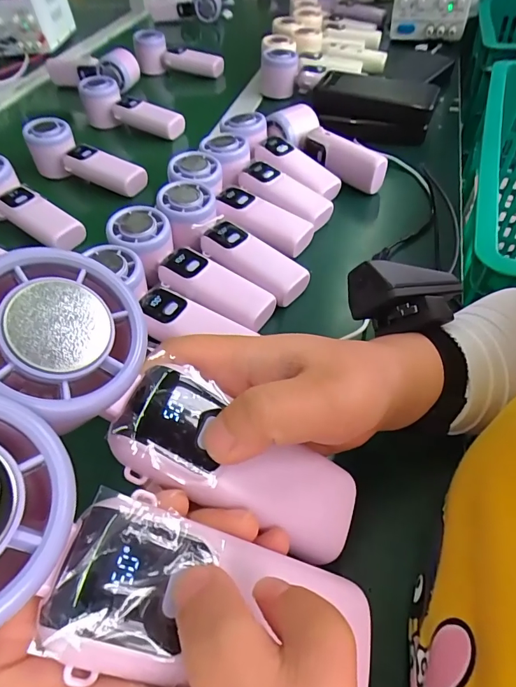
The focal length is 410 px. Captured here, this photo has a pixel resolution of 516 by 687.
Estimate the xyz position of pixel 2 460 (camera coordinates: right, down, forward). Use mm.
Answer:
(-59, 27, 96)

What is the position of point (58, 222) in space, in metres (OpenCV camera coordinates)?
(-0.214, -0.129, 0.444)

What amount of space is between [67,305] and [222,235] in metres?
0.27

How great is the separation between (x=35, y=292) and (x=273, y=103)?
0.68 meters

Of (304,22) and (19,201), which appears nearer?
(19,201)

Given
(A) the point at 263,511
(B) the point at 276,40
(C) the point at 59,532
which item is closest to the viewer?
(C) the point at 59,532

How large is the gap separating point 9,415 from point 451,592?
0.18 meters

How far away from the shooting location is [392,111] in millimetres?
513

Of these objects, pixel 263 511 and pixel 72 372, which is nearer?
pixel 72 372

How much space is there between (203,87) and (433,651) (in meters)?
0.86

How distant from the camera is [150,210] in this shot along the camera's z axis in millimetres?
382

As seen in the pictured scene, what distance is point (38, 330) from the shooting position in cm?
12.1

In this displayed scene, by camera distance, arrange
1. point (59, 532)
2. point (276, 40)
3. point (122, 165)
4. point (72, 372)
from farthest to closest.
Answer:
point (276, 40), point (122, 165), point (72, 372), point (59, 532)

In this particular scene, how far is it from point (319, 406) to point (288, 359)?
0.086 feet

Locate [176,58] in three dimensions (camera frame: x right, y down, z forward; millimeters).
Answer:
(-150, -526, 765)

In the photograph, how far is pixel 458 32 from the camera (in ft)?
2.40

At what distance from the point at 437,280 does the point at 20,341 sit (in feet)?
0.71

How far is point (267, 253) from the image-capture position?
0.38m

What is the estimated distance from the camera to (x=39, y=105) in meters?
0.91

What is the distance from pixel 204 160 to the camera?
437 millimetres

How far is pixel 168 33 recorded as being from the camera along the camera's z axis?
1.08 meters

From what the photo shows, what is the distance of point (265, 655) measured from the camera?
95 mm
